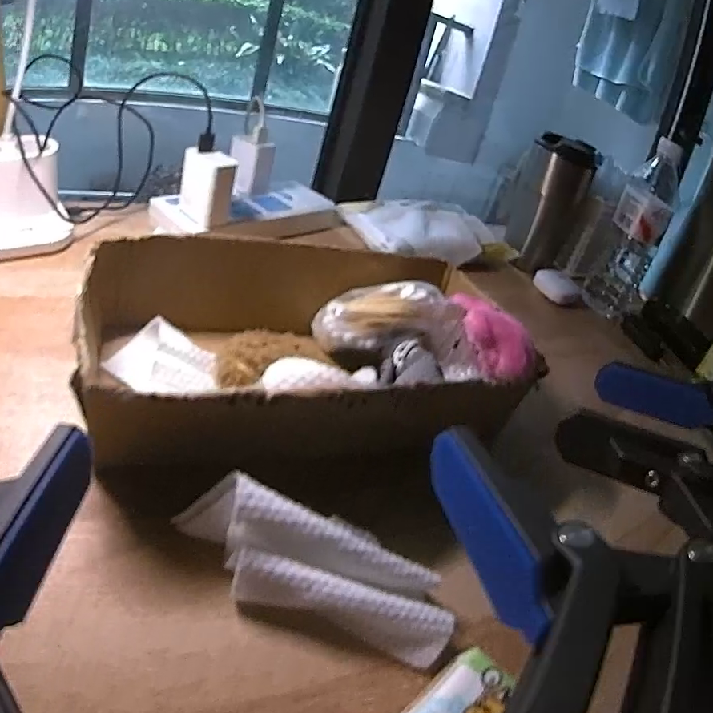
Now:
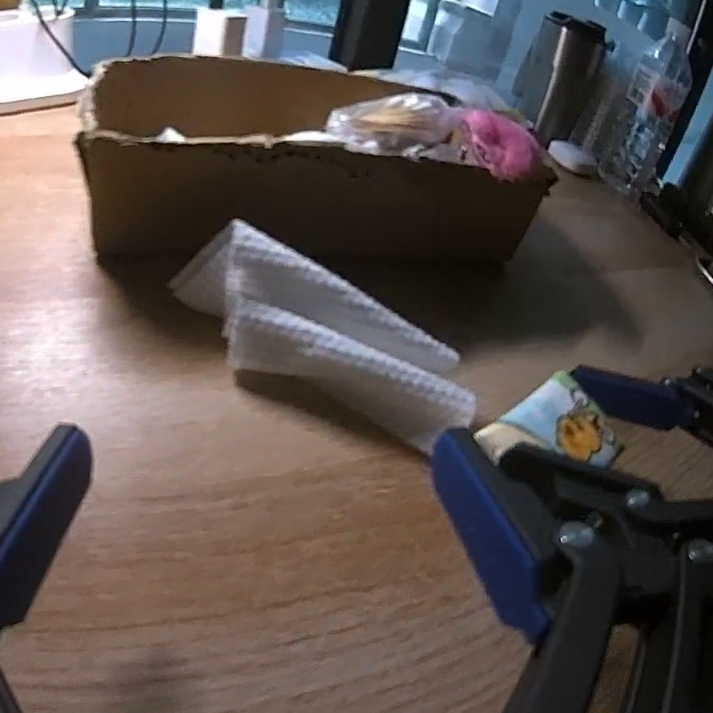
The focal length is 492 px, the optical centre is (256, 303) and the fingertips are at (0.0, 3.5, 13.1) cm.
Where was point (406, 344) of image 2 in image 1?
[395, 577]
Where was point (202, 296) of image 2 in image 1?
[204, 530]
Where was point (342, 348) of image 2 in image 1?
[337, 591]
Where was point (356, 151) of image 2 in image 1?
[355, 389]
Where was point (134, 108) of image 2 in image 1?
[124, 287]
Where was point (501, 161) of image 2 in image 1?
[495, 365]
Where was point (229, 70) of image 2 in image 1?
[219, 250]
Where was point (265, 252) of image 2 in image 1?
[267, 510]
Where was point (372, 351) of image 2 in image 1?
[364, 589]
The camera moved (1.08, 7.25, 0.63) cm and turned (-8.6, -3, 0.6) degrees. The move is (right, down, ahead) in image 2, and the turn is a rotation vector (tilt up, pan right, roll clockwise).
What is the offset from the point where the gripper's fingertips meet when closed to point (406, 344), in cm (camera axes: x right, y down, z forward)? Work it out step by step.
Match in image 1: (395, 577)
Lens distortion: too large to triangulate
Depth: about 18.7 cm
Right of the camera: about 5.9 cm
Down from the camera: about 1.6 cm
From the fingertips = (right, down, depth) - fingertips = (5.9, 1.6, 18.7) - (0.0, 3.5, 13.1) = (5.9, -1.9, 5.6) cm
If I closed now, would that point be between the fingertips? no
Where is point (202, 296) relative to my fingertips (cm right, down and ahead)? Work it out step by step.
Match in image 1: (204, 530)
Lens distortion: too large to triangulate
Depth: about 20.6 cm
Right of the camera = (x - centre x) * depth / focal length = (202 - 256) * 20.6 / 492 = -2.3 cm
Down from the camera = (y - centre y) * depth / focal length = (296 - 303) * 20.6 / 492 = -0.3 cm
From the fingertips = (right, down, depth) - fingertips = (-2.3, -0.3, 20.6) - (0.0, 3.5, 13.1) = (-2.3, -3.8, 7.5) cm
If I closed now, would that point be between the fingertips? no
